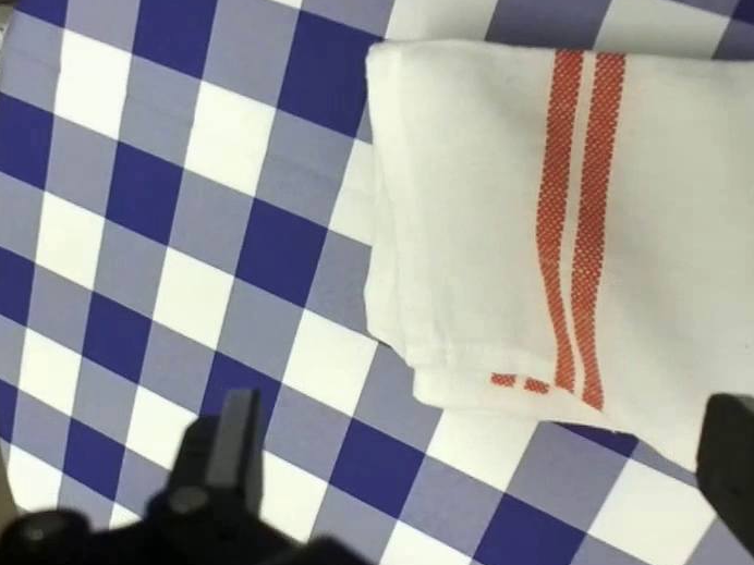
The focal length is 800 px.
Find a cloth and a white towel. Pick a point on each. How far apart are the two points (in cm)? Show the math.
Cloth: at (174, 259), depth ≈ 42.5 cm
White towel: at (634, 199), depth ≈ 31.7 cm
Gap in the image plane ≈ 20.3 cm
Depth gap = 42.5 - 31.7 = 10.8 cm
Straight-line distance = √(gap in the image plane² + depth gap²) = √(20.3² + 10.8²) = 23.0 cm
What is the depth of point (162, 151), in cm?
40.6
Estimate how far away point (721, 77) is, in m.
0.29
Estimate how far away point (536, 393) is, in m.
0.36
